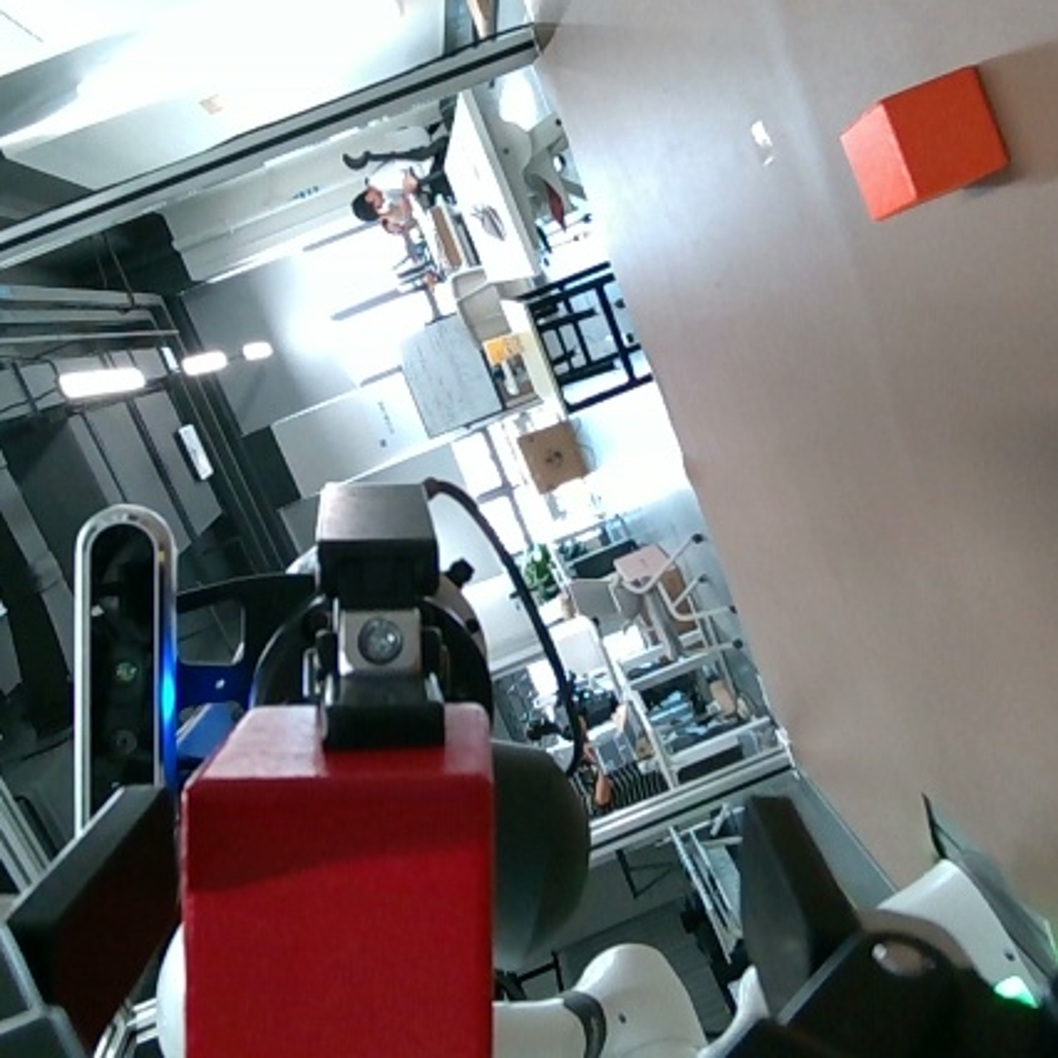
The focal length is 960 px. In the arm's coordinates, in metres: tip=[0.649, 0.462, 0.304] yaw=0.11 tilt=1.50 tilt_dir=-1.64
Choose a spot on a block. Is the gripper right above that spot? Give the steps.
Block: at (336, 910)
Going straight down, the gripper lands at: (467, 815)
Error right in the image ≈ 0.007 m (measured in the arm's xy plane; from this camera angle, the point appears left of the landing spot)
Error up in the image ≈ -0.004 m
Image right, in the arm's axes = (cos(yaw), sin(yaw)) = (cos(0.11), sin(0.11)) = (0.994, 0.110)
Image up, in the arm's axes = (-sin(yaw), cos(yaw)) = (-0.110, 0.994)
Move = error right × image right + error up × image up = 0.007 × (0.994, 0.110) + (-0.004) × (-0.110, 0.994) = (0.007, -0.003) m
Target = tip + move = (0.649, 0.462) + (0.007, -0.003) = (0.656, 0.459) m
Distance to move = √(0.007² + (-0.003)²) = 0.008 m
Lined up (within 0.02 m)? 0.008 < 0.02, so yes
